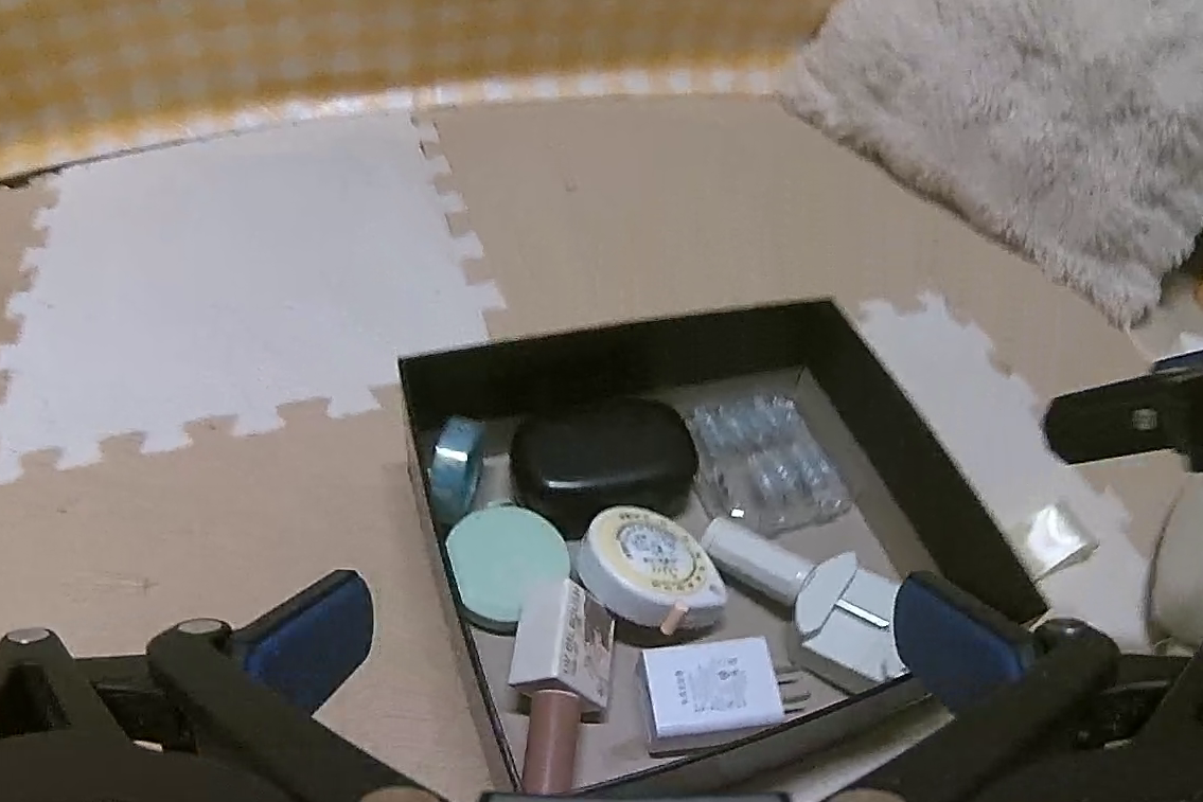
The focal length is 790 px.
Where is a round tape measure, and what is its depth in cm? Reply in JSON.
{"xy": [652, 557], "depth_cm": 29.0}
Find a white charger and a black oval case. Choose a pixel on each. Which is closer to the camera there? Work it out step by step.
White charger: pixel (714, 692), depth ~ 25.9 cm
Black oval case: pixel (603, 462), depth ~ 31.6 cm
Comparison: 25.9 < 31.6
Closer: white charger
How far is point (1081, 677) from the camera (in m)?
0.08
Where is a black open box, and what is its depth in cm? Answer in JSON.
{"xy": [899, 410], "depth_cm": 31.9}
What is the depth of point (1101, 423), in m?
0.16
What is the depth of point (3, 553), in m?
0.26
